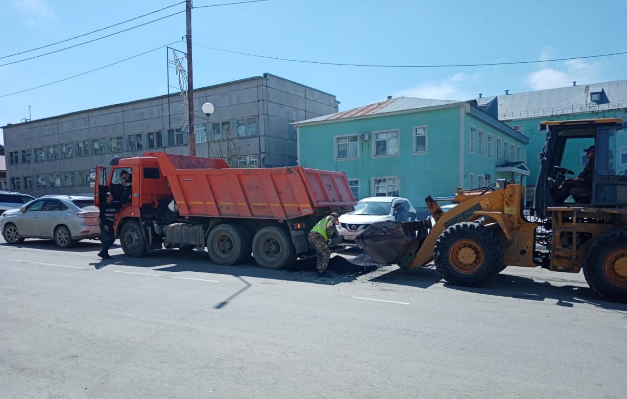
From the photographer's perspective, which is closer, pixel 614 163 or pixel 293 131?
pixel 614 163

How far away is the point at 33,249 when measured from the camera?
14.2 m

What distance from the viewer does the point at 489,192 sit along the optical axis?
889cm

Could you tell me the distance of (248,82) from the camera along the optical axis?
1206 inches

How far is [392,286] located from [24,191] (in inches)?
1937

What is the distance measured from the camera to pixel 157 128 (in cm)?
3544

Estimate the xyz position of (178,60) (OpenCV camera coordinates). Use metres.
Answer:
(-5.36, -5.49, 18.08)

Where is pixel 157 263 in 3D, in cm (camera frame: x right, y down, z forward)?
(-397, 163, 1162)

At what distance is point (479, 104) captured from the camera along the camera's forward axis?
4391 cm

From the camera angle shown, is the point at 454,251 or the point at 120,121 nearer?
the point at 454,251

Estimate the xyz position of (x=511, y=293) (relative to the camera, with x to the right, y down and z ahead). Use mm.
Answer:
(3450, 1638, 7953)

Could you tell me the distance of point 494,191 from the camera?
8.77 m

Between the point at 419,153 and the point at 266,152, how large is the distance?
10.5 m

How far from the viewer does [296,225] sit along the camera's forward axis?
10.4 metres

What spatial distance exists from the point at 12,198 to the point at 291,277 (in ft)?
70.1

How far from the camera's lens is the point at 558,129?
26.2 feet

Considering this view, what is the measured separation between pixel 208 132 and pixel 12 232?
17.4 m

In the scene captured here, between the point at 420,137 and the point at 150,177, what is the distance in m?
16.4

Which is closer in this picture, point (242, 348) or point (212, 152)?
point (242, 348)

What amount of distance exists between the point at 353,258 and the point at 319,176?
2261 millimetres

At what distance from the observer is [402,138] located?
2547cm

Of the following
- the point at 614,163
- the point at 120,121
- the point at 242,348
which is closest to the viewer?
the point at 242,348

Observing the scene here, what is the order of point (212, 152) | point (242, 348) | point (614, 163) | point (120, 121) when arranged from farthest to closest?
1. point (120, 121)
2. point (212, 152)
3. point (614, 163)
4. point (242, 348)
